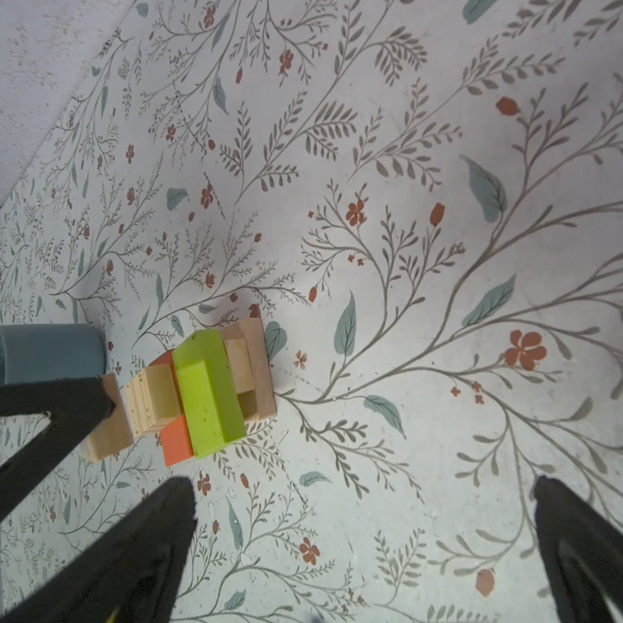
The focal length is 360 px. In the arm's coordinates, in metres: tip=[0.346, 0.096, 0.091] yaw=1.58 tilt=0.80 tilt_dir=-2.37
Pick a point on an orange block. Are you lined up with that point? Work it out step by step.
Orange block: pixel (176, 443)
Where the gripper would land if lowered straight down: (462, 430)
Gap right in the picture ≈ -0.154 m
Gap up in the picture ≈ -0.019 m
Picture right, in the arm's axes = (cos(yaw), sin(yaw)) = (cos(1.58), sin(1.58)) = (-0.009, 1.000)
Picture up, in the arm's axes = (-sin(yaw), cos(yaw)) = (-1.000, -0.009)
Move = gap right × picture right + gap up × picture up = -0.154 × (-0.009, 1.000) + (-0.019) × (-1.000, -0.009) = (0.020, -0.154) m
Target = tip + move = (0.346, 0.096) + (0.020, -0.154) = (0.366, -0.058) m
Distance to move = √(0.020² + (-0.154)²) = 0.155 m
Lined up (within 0.02 m)? 0.155 ≥ 0.02, so no
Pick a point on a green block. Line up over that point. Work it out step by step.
Green block: pixel (211, 409)
Where the gripper would land if lowered straight down: (462, 430)
Gap right in the picture ≈ -0.119 m
Gap up in the picture ≈ 0.003 m
Picture right, in the arm's axes = (cos(yaw), sin(yaw)) = (cos(1.58), sin(1.58)) = (-0.009, 1.000)
Picture up, in the arm's axes = (-sin(yaw), cos(yaw)) = (-1.000, -0.009)
Move = gap right × picture right + gap up × picture up = -0.119 × (-0.009, 1.000) + 0.003 × (-1.000, -0.009) = (-0.002, -0.119) m
Target = tip + move = (0.346, 0.096) + (-0.002, -0.119) = (0.344, -0.023) m
Distance to move = √((-0.002)² + (-0.119)²) = 0.119 m
Lined up already (within 0.02 m)? 0.119 ≥ 0.02, so no
